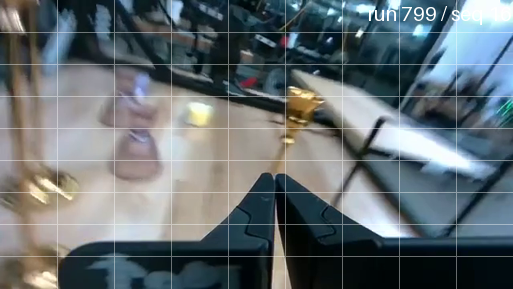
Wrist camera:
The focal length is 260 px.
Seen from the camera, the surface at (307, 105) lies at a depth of 215 mm.
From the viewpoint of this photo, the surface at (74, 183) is 303 mm away.
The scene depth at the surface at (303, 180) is 483 mm.
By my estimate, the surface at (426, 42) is 3480 mm from the camera.
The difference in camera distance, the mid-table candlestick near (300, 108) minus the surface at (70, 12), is -387 mm.
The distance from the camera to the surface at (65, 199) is 280 mm.
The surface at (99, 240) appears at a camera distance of 252 mm.
